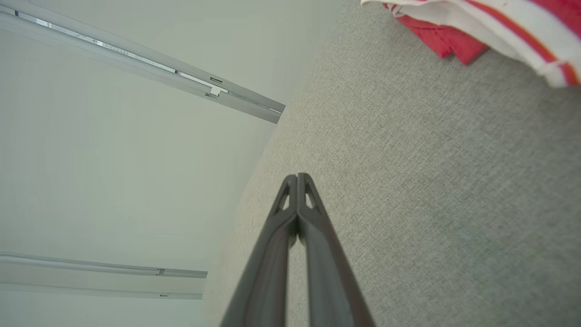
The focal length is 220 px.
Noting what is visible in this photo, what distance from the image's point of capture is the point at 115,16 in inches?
19.89

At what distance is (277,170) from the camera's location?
381 mm

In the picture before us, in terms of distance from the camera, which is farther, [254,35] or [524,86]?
[254,35]

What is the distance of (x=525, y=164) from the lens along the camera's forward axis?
0.103 metres

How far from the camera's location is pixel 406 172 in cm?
15.7

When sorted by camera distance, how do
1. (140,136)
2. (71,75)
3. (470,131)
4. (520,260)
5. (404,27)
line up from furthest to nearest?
1. (140,136)
2. (71,75)
3. (404,27)
4. (470,131)
5. (520,260)

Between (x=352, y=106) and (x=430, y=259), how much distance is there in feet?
0.516

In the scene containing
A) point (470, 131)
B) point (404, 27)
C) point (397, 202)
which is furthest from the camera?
point (404, 27)

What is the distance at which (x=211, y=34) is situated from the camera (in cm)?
56.9

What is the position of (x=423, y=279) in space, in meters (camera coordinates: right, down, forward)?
(0.079, 0.070, 0.130)

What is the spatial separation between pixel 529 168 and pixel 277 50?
25.66 inches

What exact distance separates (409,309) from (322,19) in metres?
0.683

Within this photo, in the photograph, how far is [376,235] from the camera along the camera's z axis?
16.5 cm

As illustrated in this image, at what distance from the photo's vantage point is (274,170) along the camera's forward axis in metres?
0.397

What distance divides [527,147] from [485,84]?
0.147 ft

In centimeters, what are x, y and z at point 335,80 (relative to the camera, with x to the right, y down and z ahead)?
(5.9, -10.3, 28.5)

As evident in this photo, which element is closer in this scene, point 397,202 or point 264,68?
point 397,202

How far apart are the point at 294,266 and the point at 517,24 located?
0.249m

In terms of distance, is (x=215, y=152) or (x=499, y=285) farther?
(x=215, y=152)

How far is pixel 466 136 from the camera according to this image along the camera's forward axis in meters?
0.130

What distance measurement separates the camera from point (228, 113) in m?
0.707

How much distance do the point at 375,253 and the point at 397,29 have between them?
199 millimetres

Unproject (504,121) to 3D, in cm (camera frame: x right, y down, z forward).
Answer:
(11.4, -2.1, 11.5)
